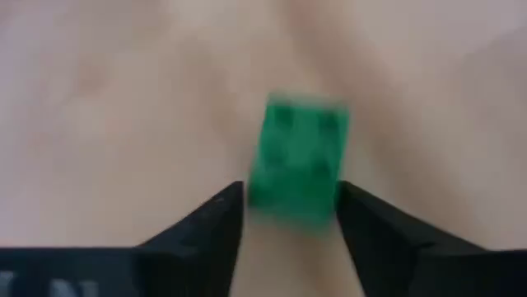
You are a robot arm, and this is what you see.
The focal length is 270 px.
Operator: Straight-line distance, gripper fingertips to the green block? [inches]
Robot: 0.6 inches.
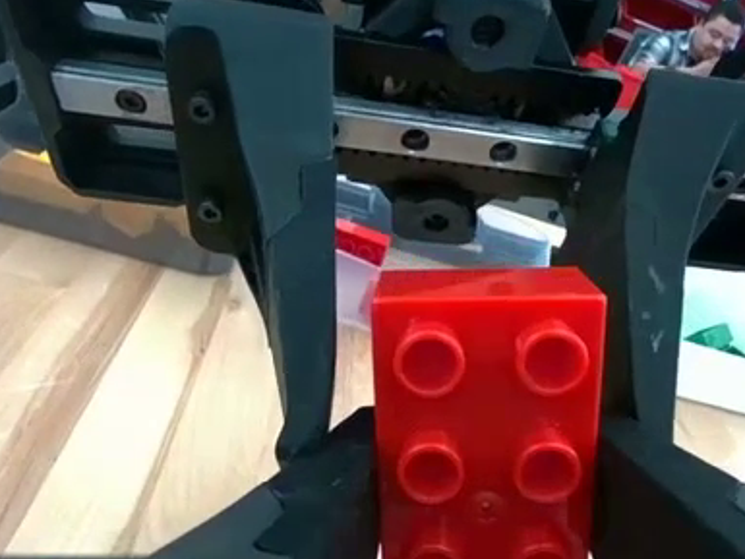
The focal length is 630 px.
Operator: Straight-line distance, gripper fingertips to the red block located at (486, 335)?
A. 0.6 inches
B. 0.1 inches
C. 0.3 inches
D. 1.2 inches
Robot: D
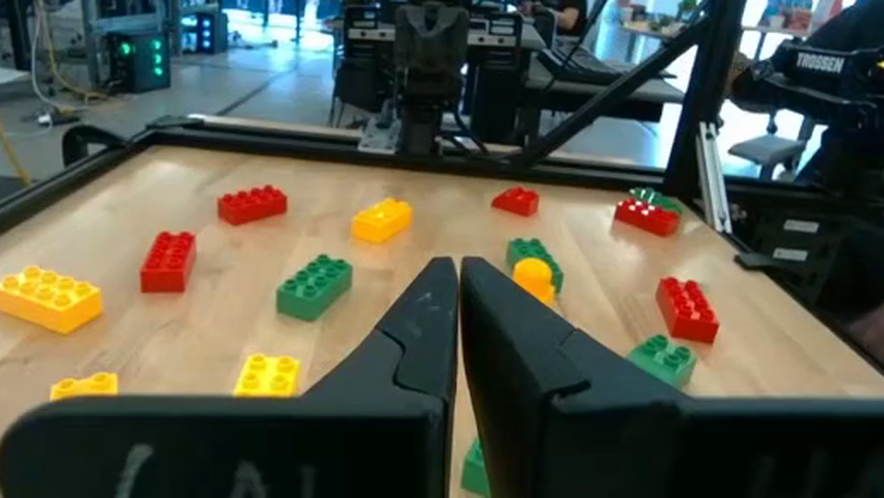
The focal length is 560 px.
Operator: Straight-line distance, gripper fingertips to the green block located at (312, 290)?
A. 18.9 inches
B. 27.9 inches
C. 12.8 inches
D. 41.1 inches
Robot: C
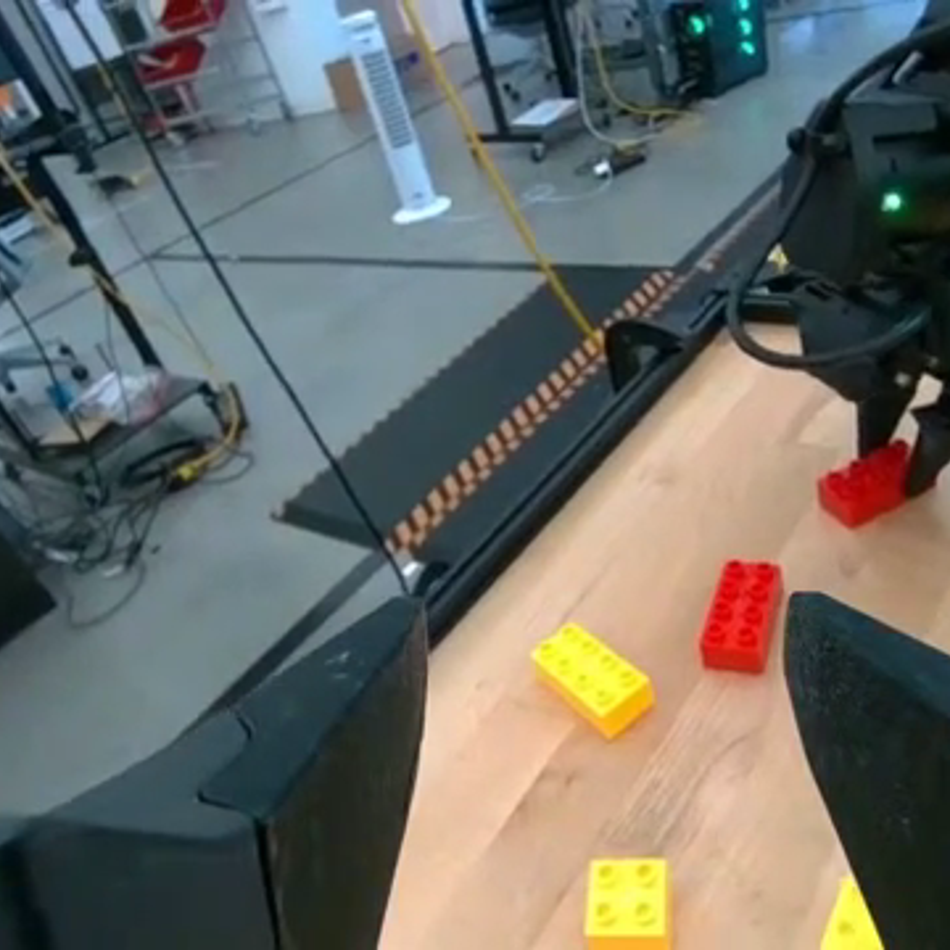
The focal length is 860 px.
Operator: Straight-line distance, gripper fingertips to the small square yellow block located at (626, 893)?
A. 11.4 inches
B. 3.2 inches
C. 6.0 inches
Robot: A
